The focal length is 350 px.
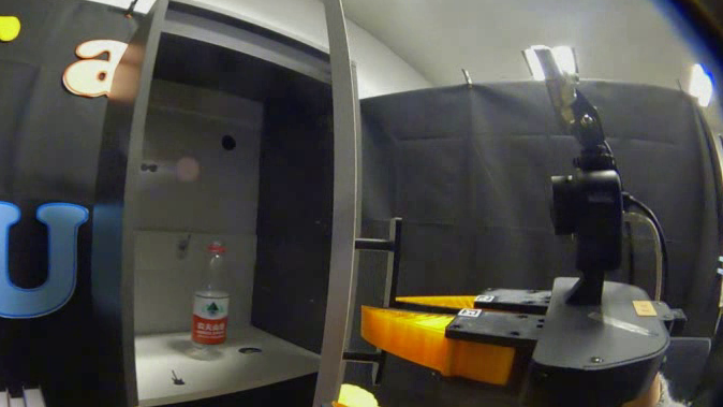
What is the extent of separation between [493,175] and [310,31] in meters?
0.894

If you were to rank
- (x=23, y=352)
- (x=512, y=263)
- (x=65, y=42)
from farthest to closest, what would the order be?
(x=512, y=263)
(x=65, y=42)
(x=23, y=352)

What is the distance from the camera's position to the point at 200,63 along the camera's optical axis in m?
0.582

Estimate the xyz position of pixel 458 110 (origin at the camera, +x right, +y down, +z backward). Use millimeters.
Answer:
(384, -387, -1212)

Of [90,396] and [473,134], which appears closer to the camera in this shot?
[90,396]

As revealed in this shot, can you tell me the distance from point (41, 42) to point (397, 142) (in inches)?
44.57

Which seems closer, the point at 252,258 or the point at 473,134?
the point at 252,258

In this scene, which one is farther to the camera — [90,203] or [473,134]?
[473,134]

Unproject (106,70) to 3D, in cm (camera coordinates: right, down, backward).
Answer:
(-61.4, -43.8, -66.2)

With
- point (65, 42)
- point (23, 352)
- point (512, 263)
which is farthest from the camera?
point (512, 263)

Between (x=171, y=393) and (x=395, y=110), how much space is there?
1.093m

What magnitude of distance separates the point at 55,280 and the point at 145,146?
0.420 metres

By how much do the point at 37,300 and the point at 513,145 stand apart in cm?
148.0

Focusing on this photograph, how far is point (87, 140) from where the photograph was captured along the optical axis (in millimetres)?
616

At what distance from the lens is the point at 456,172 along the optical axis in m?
1.208

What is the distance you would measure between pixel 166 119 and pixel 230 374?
0.629 m

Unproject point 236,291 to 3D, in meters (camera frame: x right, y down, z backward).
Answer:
(-0.294, 0.241, -0.758)

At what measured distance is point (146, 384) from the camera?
340 millimetres

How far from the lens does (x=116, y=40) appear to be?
2.224 ft

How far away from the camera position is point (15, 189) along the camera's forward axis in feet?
1.553

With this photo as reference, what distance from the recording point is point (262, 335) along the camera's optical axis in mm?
677

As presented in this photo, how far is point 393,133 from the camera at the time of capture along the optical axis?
1125mm

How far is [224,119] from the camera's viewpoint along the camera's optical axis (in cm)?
79.1
